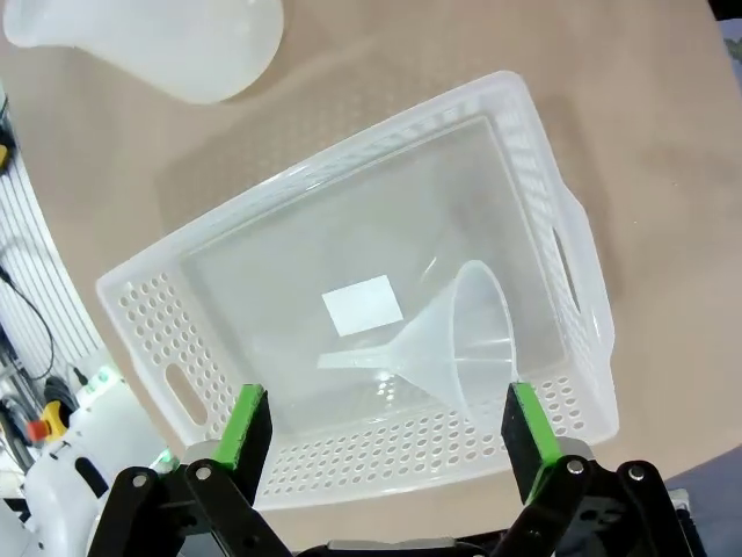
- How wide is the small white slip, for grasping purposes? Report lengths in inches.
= 1.4
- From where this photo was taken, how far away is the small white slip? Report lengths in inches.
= 11.8
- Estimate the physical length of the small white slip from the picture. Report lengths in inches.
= 2.0
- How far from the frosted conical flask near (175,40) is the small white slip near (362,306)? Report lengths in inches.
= 9.7
